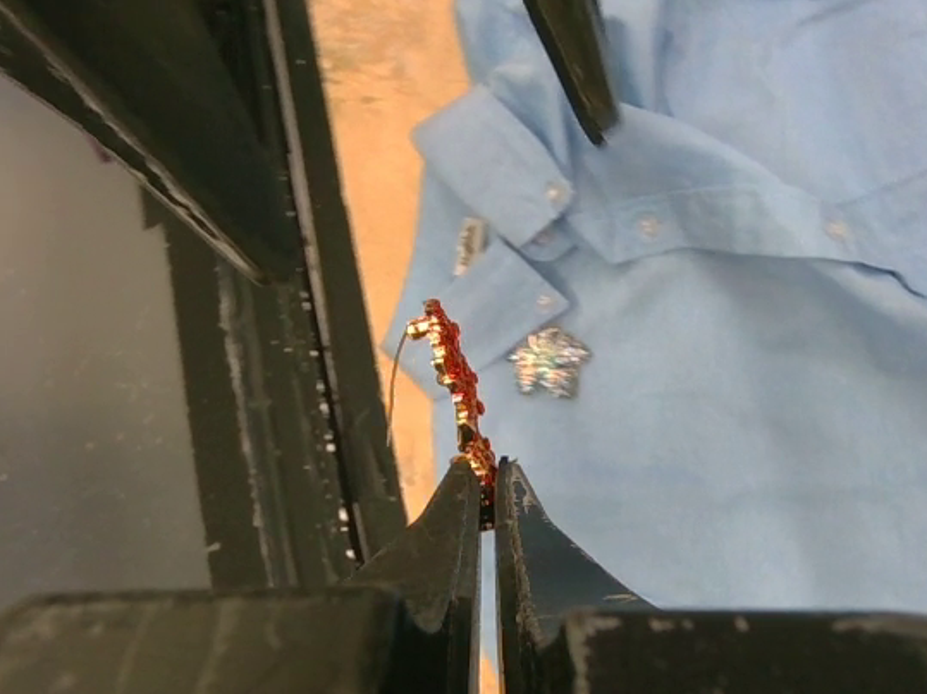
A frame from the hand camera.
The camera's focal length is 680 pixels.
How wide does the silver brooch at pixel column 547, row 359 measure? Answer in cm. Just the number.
3.5

